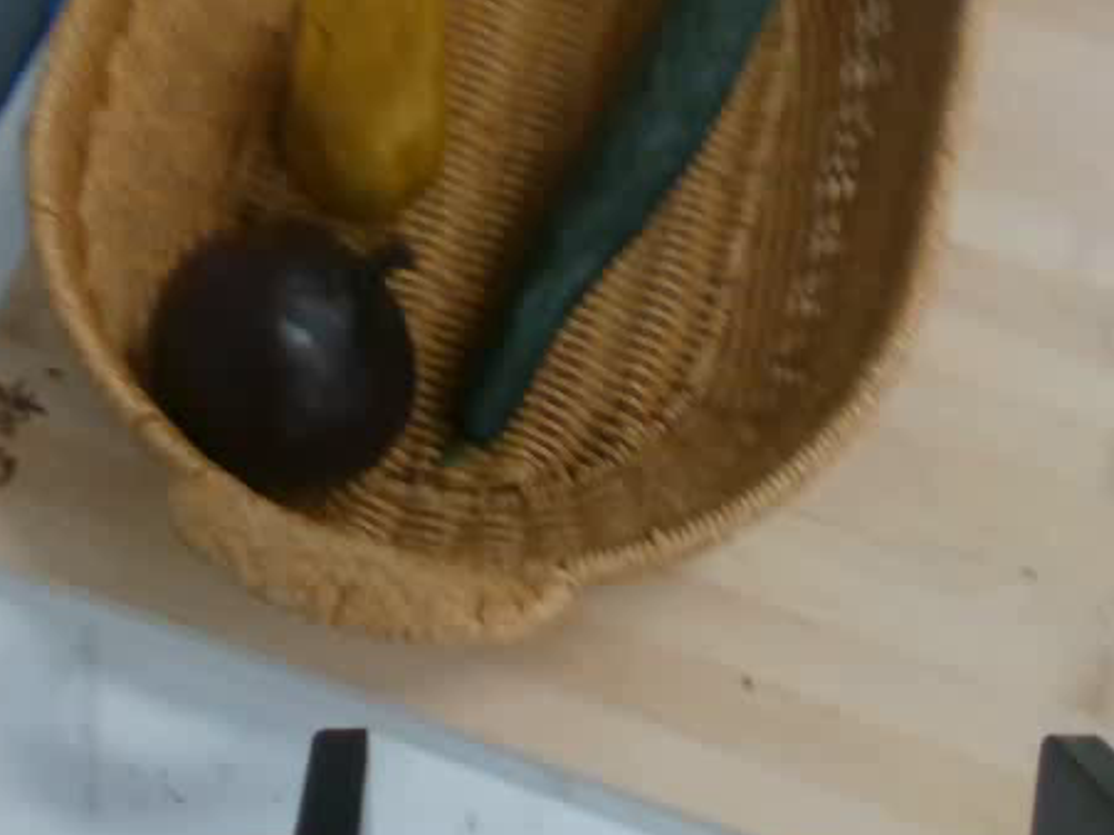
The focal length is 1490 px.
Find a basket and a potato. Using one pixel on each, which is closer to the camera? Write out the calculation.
Basket: pixel (272, 569), depth: about 37.6 cm
Potato: pixel (366, 70), depth: about 45.6 cm
Compare the depths: 37.6 < 45.6
Closer to the camera: basket
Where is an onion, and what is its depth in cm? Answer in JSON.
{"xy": [282, 359], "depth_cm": 41.5}
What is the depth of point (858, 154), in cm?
48.2
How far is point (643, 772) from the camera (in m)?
0.455
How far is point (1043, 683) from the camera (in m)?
0.466
